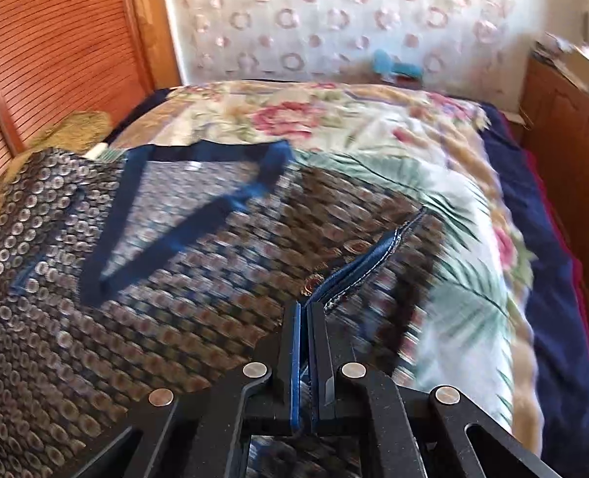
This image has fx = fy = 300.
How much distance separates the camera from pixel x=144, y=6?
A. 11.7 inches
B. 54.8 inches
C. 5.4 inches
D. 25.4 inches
B. 54.8 inches
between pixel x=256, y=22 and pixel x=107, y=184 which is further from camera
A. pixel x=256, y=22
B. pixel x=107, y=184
A. pixel x=256, y=22
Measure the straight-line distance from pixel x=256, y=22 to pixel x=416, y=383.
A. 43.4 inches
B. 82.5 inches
B. 82.5 inches
